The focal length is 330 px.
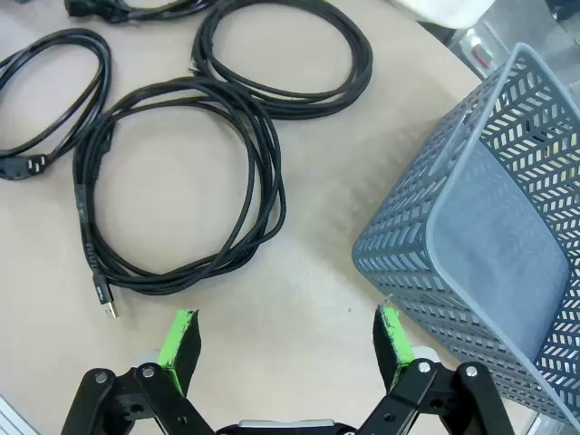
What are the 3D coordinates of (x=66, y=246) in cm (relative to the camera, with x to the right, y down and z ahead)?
(-18.2, 1.7, 22.4)

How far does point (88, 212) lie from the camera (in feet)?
0.708

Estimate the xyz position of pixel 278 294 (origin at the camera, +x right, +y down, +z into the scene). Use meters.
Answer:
(-0.009, 0.053, 0.253)

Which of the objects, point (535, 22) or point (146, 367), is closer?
point (146, 367)

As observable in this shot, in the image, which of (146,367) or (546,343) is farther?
(546,343)

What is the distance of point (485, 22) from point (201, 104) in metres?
1.454

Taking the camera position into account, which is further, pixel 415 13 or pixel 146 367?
pixel 415 13

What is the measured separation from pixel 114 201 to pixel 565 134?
15.84 inches

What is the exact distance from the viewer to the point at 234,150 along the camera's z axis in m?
0.261

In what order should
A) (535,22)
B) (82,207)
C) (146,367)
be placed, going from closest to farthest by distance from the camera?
(146,367)
(82,207)
(535,22)

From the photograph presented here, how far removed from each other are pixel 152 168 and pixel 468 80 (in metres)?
0.359

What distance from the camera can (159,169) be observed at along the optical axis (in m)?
0.247

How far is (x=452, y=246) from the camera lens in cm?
28.5

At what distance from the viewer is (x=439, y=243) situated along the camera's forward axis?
28.3 cm

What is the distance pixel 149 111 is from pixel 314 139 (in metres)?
0.145

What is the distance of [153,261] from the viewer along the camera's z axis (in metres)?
0.237

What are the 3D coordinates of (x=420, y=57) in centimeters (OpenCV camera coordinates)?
(14.6, -18.9, 31.5)

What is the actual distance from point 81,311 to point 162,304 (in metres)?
0.072

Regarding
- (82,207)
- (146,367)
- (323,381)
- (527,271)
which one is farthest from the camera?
(527,271)

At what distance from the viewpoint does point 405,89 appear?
30.3 centimetres

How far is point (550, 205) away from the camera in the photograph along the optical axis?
293mm

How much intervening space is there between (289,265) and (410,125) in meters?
0.181

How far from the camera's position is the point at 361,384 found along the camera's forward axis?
255mm
